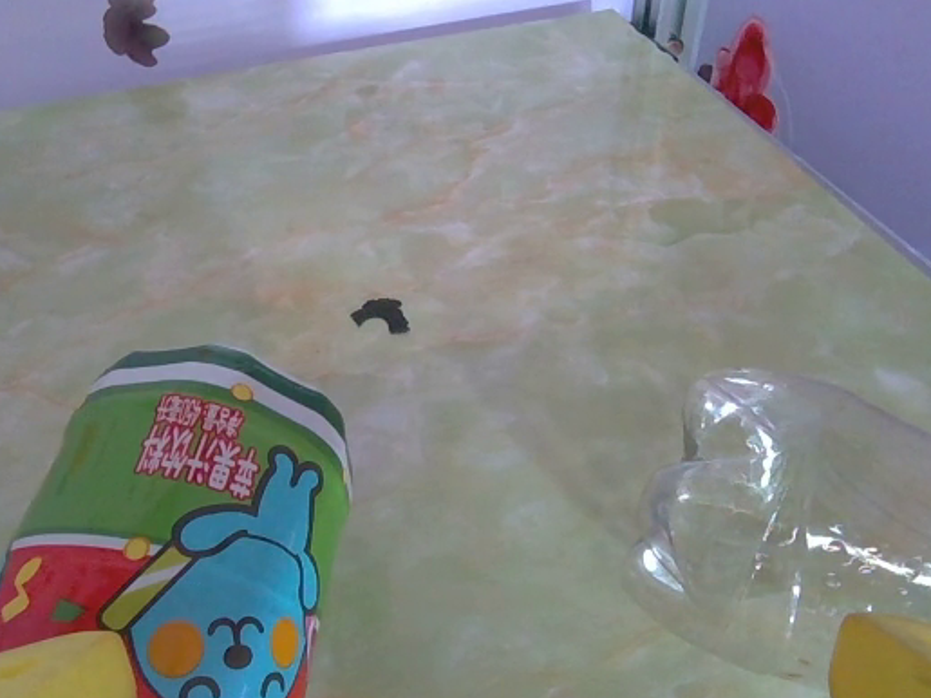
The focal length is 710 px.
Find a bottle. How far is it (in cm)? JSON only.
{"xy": [185, 516], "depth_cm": 12.3}
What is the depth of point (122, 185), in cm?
30.7
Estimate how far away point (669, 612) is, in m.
0.167
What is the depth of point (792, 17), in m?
0.370
